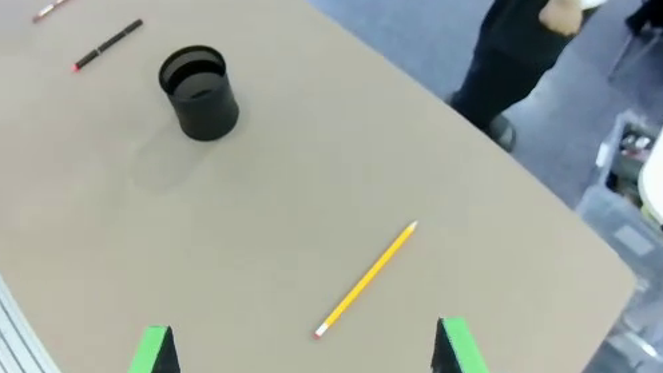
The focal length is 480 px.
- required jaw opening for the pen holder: 0.071 m
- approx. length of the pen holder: 0.122 m
